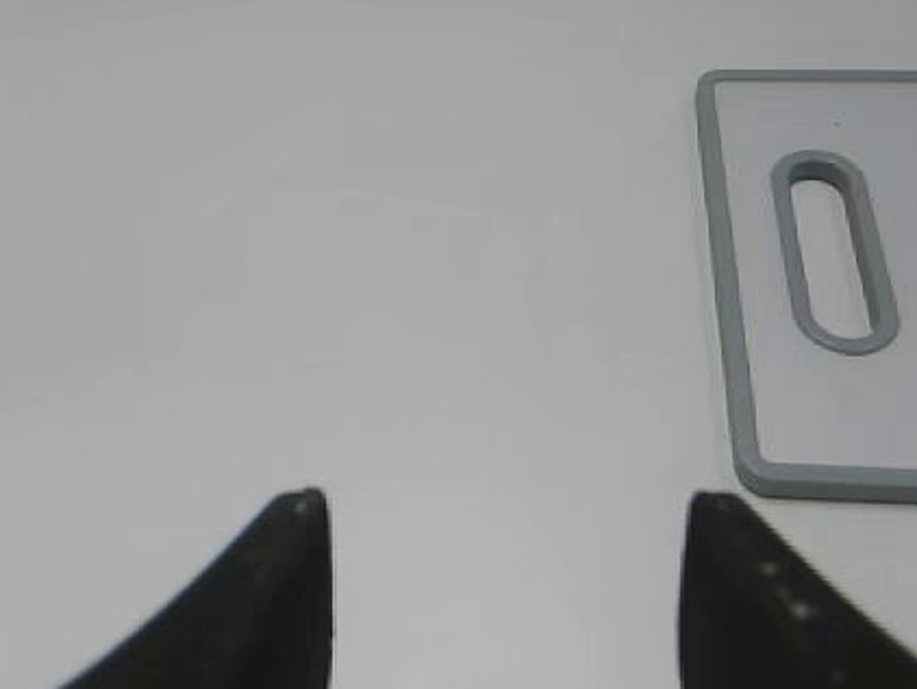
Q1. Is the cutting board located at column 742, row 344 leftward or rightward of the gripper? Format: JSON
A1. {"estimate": "right"}

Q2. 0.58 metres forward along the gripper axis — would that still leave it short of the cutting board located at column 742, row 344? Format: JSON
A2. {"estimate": false}

